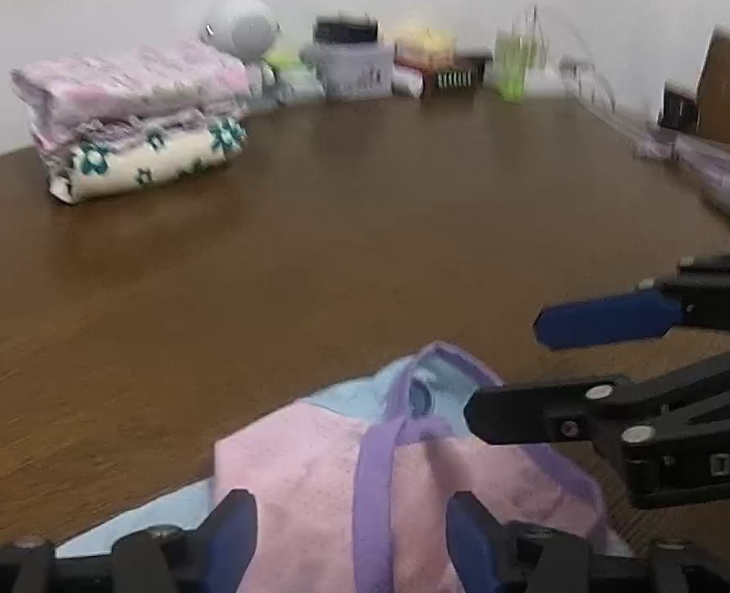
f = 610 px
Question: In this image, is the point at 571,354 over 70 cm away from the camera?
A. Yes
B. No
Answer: B

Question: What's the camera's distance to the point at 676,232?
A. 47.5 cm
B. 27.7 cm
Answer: A

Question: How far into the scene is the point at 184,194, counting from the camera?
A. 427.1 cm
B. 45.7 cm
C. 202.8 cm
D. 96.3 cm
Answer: B

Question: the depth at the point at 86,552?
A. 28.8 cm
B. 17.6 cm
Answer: B

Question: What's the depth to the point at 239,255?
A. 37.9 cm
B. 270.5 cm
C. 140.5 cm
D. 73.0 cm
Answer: A

